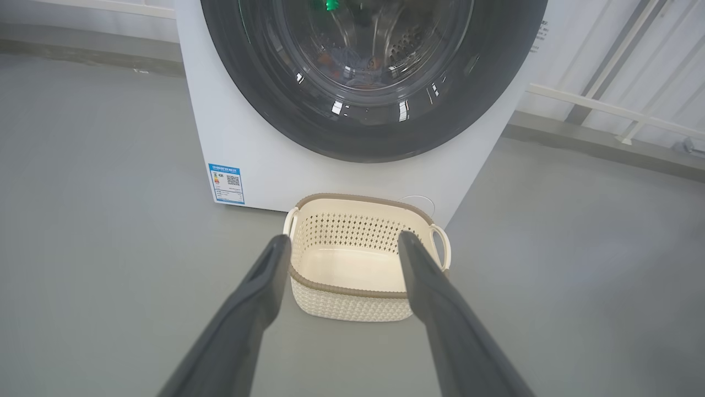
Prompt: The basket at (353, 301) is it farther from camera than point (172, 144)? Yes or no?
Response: No

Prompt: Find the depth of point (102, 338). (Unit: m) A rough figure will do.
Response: Roughly 0.39 m.

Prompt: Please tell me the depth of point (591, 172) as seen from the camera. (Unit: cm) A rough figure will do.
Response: I'd say 117 cm.

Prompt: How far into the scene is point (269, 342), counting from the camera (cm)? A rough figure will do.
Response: Around 43 cm.

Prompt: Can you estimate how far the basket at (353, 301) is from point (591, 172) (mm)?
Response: 1324 mm

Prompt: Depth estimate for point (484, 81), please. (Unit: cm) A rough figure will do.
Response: Point (484, 81) sits about 40 cm away.

